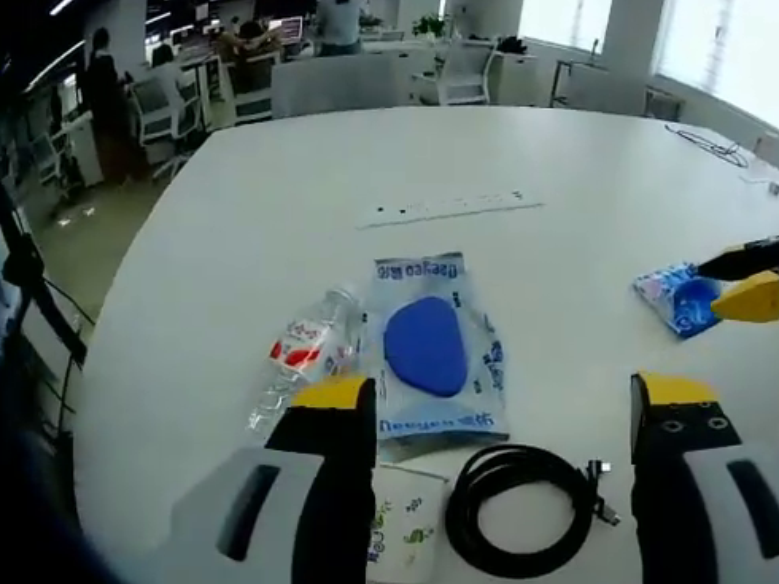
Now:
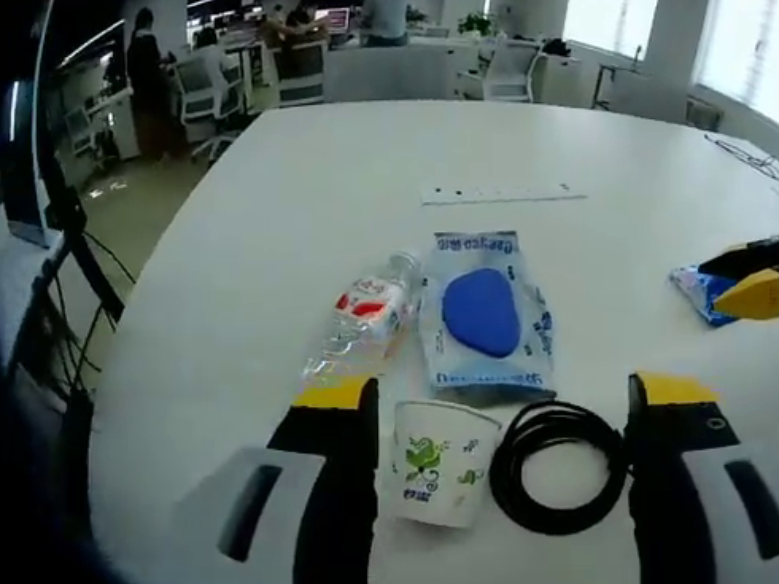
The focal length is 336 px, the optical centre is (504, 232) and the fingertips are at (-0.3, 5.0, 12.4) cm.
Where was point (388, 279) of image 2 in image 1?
[321, 321]
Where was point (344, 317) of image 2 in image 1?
[278, 367]
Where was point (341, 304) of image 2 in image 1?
[274, 353]
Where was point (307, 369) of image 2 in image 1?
[247, 425]
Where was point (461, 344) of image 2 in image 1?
[406, 385]
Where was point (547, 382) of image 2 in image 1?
[499, 422]
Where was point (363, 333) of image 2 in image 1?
[296, 384]
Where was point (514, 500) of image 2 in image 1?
[474, 547]
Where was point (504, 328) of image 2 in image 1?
[451, 363]
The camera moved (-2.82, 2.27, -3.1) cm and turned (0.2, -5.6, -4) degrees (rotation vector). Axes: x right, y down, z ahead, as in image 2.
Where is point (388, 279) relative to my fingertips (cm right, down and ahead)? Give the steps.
Same point in image 1: (321, 321)
Lens distortion: too large to triangulate
Depth by eye ≈ 28.6 cm
Right of the camera ≈ -10.3 cm
Down from the camera ≈ 4.2 cm
Offset = (right, down, depth) - fingertips = (-10.3, 4.2, 28.6) - (-0.3, 5.0, 12.4) = (-10.0, -0.8, 16.2) cm
If I closed now, would that point be between the fingertips? no
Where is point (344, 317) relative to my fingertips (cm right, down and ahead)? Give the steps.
Same point in image 1: (278, 367)
Lens distortion: too large to triangulate
Depth by eye ≈ 23.8 cm
Right of the camera ≈ -12.6 cm
Down from the camera ≈ 6.7 cm
Offset = (right, down, depth) - fingertips = (-12.6, 6.7, 23.8) - (-0.3, 5.0, 12.4) = (-12.3, 1.7, 11.4) cm
If I closed now, would that point be between the fingertips? no
